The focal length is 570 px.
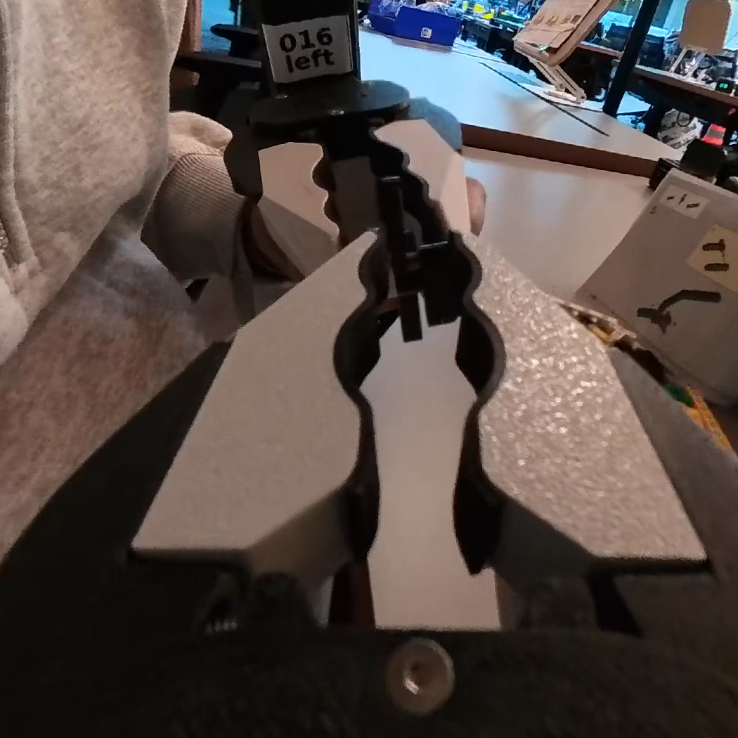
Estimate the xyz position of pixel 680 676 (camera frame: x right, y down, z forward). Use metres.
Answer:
(0.028, 0.026, 0.052)

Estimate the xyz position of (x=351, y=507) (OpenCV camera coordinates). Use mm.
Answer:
(-2, 16, 74)

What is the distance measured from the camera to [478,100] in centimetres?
107.2

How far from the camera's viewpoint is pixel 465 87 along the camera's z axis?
3.923ft

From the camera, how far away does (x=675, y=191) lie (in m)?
0.440

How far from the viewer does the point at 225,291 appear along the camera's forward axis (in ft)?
1.154

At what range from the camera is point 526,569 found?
74 mm

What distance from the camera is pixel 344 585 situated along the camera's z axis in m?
0.247

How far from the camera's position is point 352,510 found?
0.075 m

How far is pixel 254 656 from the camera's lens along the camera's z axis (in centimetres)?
5.7

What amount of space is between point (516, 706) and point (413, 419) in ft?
0.896

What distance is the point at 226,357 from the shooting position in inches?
3.73

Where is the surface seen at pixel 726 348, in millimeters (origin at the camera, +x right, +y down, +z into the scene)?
(248, -16, 370)
